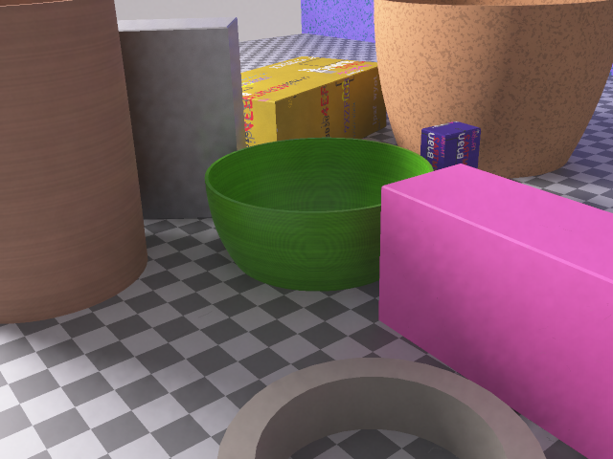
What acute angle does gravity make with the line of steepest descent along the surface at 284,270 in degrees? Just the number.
20
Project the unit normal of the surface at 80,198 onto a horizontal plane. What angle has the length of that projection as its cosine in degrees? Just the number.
1
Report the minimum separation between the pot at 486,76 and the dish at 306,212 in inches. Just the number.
3
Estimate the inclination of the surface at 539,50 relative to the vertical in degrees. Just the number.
4
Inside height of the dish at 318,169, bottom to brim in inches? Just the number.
2
